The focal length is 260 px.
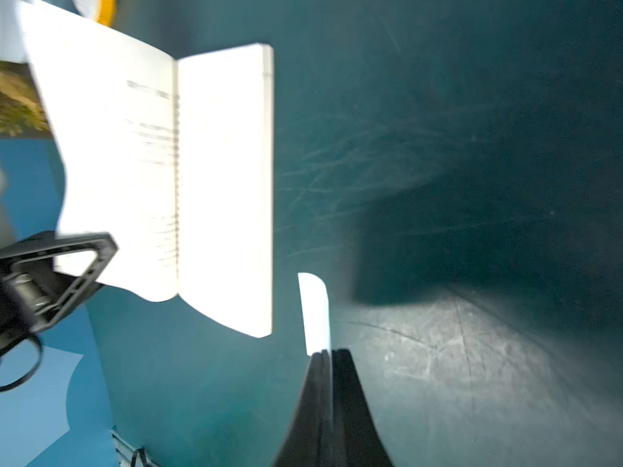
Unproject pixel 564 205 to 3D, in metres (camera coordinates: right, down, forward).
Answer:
(0.090, -0.009, 0.090)

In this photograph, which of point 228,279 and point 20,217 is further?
point 20,217

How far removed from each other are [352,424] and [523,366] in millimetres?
87

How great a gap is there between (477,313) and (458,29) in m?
0.11

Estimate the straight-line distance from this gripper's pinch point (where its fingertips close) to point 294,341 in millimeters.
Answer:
95

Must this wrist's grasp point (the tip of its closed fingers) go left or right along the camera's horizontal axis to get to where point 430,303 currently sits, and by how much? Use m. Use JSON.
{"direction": "right", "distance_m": 0.049}

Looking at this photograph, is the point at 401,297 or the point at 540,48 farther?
the point at 401,297

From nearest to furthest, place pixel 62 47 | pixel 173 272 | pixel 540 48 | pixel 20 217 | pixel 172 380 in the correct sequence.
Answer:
pixel 540 48, pixel 62 47, pixel 173 272, pixel 172 380, pixel 20 217

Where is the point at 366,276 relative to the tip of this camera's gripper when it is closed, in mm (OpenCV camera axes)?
(22, -26, 47)

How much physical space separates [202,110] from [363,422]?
20.4cm

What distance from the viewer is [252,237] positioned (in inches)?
7.26

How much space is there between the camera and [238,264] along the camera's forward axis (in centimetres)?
19.8

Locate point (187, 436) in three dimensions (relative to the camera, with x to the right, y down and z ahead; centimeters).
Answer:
(-15.3, 23.5, 33.8)

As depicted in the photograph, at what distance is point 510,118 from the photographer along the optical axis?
9.5cm

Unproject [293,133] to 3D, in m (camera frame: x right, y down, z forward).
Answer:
(-0.011, -0.057, 0.159)

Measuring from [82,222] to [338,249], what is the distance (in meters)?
0.21

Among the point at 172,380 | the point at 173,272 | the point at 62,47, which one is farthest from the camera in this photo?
the point at 172,380

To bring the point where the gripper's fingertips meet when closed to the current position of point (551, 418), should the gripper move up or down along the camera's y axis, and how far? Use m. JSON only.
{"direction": "down", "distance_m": 0.020}

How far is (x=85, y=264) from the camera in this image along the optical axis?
22.2 centimetres

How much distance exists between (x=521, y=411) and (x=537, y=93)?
4.61 inches

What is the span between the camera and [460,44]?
0.10 meters

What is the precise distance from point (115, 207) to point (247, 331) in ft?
0.45

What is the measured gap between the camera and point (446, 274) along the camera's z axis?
0.12 metres

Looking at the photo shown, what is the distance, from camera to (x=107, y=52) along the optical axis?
176 millimetres

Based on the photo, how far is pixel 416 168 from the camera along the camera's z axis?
119 millimetres

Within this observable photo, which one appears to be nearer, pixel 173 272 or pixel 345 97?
pixel 345 97

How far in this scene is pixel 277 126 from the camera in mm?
165
